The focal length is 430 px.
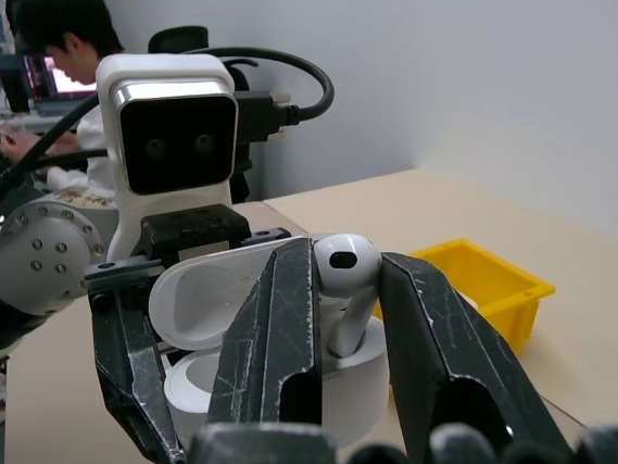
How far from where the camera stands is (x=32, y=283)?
0.771 ft

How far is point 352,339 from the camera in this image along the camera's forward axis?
0.355 feet

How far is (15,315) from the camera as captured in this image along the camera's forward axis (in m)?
0.246

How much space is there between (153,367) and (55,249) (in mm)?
151

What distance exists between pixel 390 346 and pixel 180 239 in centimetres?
9.4

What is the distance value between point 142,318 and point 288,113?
9.8cm

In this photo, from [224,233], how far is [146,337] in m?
0.051

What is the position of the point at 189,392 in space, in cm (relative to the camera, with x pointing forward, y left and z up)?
(9.7, 2.7, -3.6)

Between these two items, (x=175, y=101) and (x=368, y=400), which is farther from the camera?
(x=175, y=101)

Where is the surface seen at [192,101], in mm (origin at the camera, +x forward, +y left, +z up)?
(145, 39, 44)

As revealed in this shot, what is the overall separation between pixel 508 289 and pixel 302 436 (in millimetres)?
415

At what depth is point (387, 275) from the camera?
0.091 metres

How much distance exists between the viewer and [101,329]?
128 millimetres

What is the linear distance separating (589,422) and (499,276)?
0.477ft

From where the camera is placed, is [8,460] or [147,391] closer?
[147,391]

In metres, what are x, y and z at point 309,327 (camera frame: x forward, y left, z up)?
(0.065, 0.000, -0.014)

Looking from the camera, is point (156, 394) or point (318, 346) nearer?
point (318, 346)

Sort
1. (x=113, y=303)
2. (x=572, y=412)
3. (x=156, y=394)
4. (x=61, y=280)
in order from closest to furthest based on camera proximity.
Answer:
1. (x=156, y=394)
2. (x=113, y=303)
3. (x=61, y=280)
4. (x=572, y=412)

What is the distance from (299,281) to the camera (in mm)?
75

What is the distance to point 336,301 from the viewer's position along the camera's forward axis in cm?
10.2

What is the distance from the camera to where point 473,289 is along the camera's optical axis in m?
0.447

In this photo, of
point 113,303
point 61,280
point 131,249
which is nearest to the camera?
point 113,303

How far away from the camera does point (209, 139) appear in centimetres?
15.6
